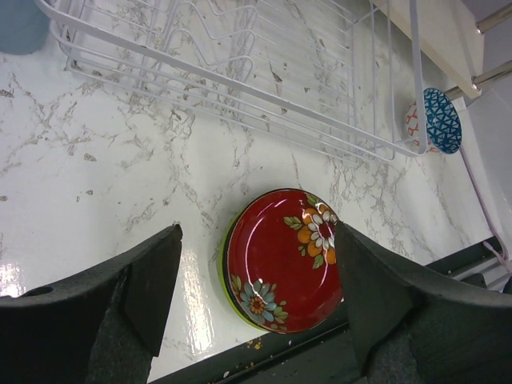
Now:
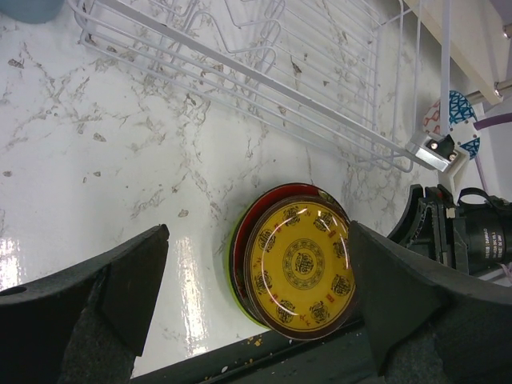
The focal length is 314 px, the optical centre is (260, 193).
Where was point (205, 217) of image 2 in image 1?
[197, 226]
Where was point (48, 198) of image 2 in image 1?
[43, 219]
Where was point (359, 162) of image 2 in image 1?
[346, 160]
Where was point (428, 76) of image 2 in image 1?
[407, 75]
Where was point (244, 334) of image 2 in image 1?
[243, 338]
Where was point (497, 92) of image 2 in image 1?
[475, 86]
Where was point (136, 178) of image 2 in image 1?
[127, 194]
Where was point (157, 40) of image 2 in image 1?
[139, 61]
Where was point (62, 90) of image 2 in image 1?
[52, 115]
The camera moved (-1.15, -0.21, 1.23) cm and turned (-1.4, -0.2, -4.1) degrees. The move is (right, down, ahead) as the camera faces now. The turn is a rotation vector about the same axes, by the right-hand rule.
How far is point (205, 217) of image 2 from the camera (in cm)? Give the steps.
In image 1: (197, 226)
Lens distortion: small
Corrected for the turn = (197, 226) rotated by (1.4, 0.2, 4.1) degrees = (196, 214)
Parallax in x = 196 - 205 = -9 px, too small to triangulate
Estimated depth ≈ 32.6 cm
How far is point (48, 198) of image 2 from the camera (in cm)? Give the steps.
In image 1: (43, 219)
Lens distortion: small
Corrected for the turn = (43, 219) rotated by (1.4, 0.2, 4.1) degrees = (44, 196)
Parallax in x = 44 - 48 = -4 px, too small to triangulate
Estimated depth ≈ 25.9 cm
